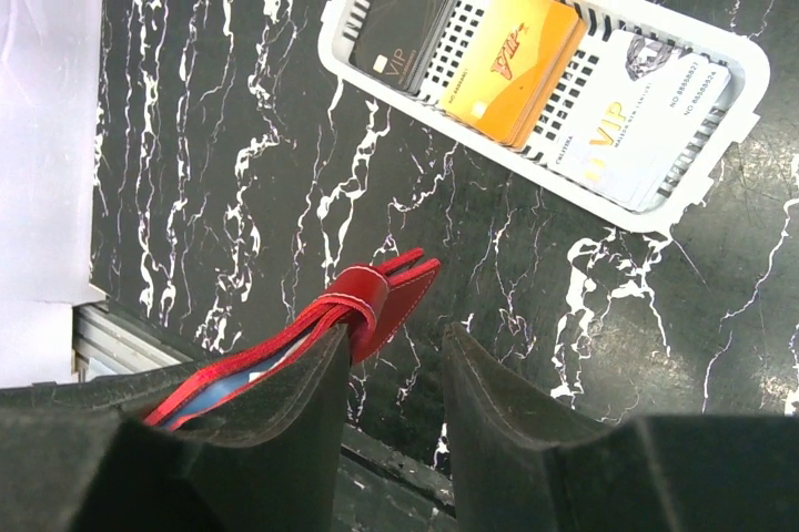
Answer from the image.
Q1. If a strip of tape covers one side edge of the picture far enough to hide the black card located at <401, 39> but not the grey-silver card located at <640, 112>, which edge is it on: right or left?
A1. left

Q2. Would a gripper nudging the grey-silver card located at <640, 112> straight to the image's vertical midline push it right or left?
A2. left

